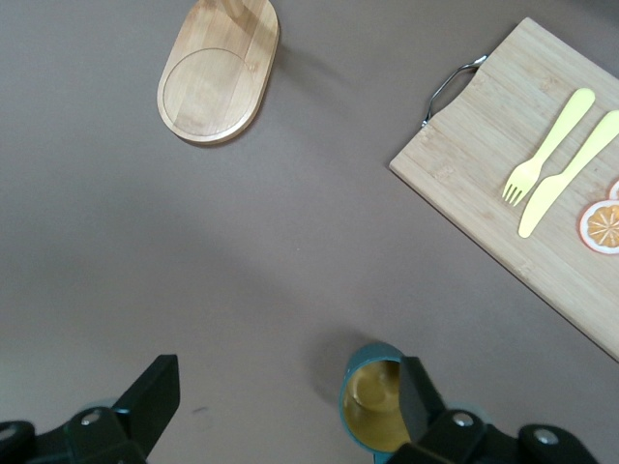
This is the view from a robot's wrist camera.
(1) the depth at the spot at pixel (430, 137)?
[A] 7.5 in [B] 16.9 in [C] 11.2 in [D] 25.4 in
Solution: B
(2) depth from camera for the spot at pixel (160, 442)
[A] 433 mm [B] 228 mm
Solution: A
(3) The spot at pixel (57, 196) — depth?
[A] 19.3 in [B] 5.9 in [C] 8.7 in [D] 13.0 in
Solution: A
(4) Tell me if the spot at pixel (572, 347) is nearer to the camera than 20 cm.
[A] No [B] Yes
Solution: A
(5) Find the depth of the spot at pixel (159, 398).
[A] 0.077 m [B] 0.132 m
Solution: B
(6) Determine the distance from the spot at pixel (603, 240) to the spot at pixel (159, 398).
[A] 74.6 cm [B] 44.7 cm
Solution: B
